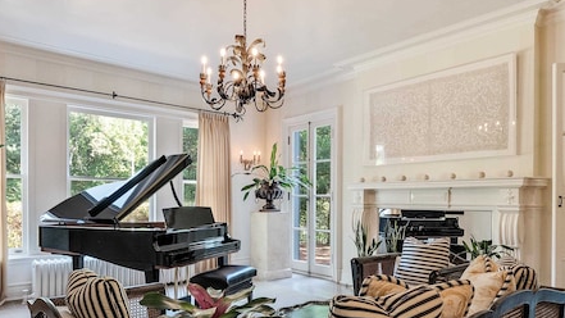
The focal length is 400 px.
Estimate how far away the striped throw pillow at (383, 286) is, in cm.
177.4
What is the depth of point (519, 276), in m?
2.072
